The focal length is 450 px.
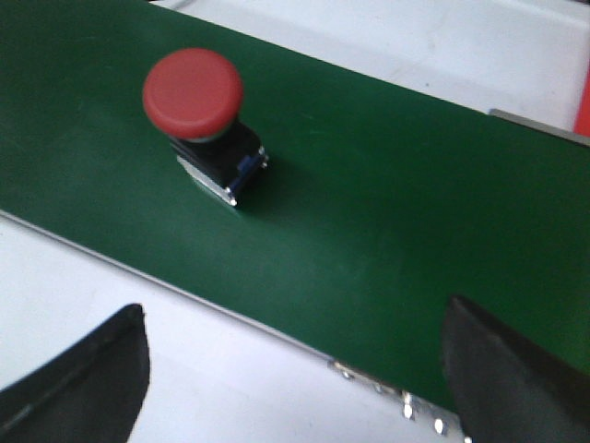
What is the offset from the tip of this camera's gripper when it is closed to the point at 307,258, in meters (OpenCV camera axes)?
(0.005, -0.008, 0.108)

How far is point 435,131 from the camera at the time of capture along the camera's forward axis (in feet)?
0.80

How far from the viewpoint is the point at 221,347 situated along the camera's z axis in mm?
280

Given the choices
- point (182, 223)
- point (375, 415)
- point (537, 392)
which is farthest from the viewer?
point (375, 415)

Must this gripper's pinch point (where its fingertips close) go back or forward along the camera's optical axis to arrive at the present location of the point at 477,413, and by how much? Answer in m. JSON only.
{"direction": "back", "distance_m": 0.018}

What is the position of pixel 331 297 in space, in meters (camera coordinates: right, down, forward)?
(0.019, 0.042, 0.218)

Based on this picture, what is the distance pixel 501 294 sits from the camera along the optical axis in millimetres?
217

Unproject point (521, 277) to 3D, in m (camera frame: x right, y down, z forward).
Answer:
(0.110, 0.032, 0.219)

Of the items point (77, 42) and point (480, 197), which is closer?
point (480, 197)

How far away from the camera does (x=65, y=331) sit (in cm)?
28.7

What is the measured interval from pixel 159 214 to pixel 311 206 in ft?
0.26

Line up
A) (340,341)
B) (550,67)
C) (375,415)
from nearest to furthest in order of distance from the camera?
1. (340,341)
2. (375,415)
3. (550,67)

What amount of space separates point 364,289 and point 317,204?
0.05 metres

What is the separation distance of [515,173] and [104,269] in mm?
253

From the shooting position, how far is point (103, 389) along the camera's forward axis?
91mm

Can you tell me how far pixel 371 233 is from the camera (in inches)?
8.98

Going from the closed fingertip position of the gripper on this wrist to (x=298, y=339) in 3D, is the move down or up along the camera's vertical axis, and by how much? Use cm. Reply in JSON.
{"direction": "down", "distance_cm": 2.8}

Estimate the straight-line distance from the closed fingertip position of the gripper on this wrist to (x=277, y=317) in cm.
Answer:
10.2

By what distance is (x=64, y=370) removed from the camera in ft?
0.27

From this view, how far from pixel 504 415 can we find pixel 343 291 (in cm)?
13.2

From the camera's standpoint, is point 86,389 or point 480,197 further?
point 480,197

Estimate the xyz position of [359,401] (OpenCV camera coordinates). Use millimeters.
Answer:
(40, 112, 268)

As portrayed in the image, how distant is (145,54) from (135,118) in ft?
0.14

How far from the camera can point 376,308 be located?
216mm

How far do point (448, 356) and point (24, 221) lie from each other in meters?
0.22

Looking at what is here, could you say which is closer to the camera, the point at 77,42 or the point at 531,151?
the point at 531,151

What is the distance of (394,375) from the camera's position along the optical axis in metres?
0.21
